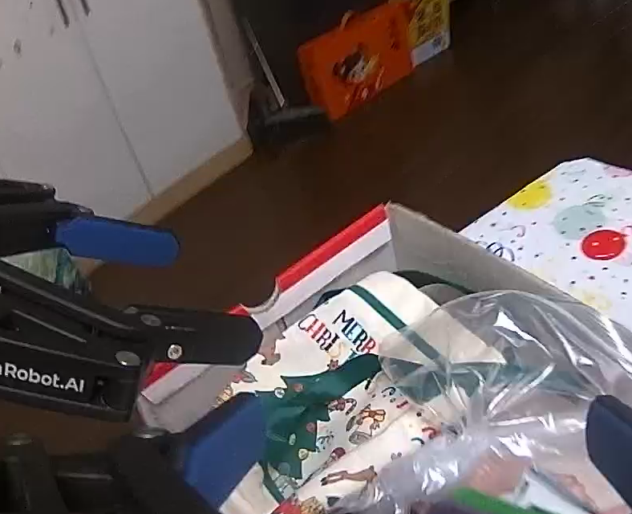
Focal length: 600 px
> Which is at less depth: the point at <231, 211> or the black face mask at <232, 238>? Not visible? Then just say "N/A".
N/A
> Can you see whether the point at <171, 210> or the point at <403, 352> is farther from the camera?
the point at <171, 210>
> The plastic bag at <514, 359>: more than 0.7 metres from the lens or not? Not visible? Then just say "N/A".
no
